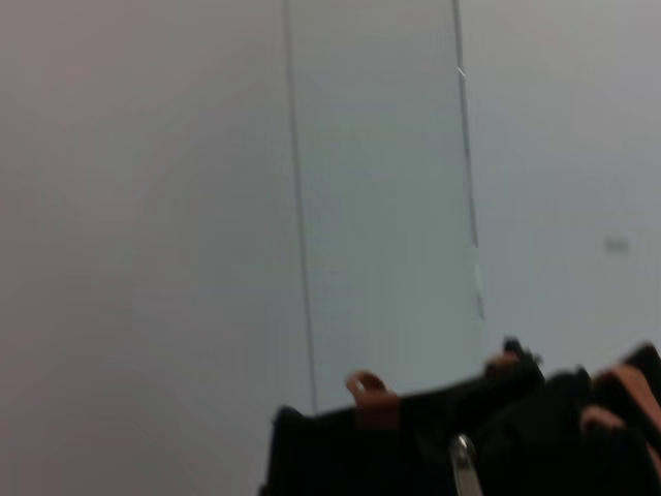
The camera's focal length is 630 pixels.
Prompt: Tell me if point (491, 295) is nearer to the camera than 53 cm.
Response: No.

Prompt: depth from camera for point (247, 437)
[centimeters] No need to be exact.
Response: Roughly 58 cm.

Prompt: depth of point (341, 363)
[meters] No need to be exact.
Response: 0.70 m, roughly.

